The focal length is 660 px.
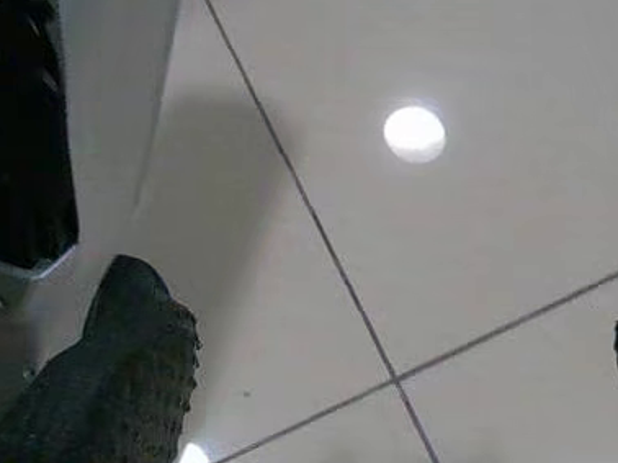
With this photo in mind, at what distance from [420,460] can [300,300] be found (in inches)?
5.66

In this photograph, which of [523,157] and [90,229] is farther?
[523,157]

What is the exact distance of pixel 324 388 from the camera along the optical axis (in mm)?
470

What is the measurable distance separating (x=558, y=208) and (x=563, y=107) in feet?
0.303

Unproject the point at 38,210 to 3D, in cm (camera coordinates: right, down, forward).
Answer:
(-10.2, -0.7, 26.1)

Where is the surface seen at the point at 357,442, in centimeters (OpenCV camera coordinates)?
(3.3, 14.9, 45.7)

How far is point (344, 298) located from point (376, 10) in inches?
9.82

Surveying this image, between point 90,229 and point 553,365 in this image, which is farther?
point 553,365

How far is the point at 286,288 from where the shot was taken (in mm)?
490

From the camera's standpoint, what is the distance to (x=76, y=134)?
25.0 cm

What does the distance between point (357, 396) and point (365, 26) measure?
304 mm

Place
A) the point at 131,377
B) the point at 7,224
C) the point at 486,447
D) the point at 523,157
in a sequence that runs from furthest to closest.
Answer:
the point at 523,157 → the point at 486,447 → the point at 7,224 → the point at 131,377

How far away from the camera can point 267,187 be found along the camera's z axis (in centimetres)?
51.1

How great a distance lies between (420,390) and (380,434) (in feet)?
0.142

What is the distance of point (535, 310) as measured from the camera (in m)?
0.491

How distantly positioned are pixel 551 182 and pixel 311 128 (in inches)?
7.79

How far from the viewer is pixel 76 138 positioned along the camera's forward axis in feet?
0.823

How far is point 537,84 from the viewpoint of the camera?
557mm

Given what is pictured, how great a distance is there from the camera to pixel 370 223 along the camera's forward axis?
1.677 ft

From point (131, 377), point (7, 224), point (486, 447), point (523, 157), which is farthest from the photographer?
point (523, 157)

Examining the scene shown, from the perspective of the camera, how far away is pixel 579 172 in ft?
1.743

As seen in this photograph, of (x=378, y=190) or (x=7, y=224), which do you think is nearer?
(x=7, y=224)

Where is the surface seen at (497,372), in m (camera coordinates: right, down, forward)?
(0.138, 0.104, 0.474)
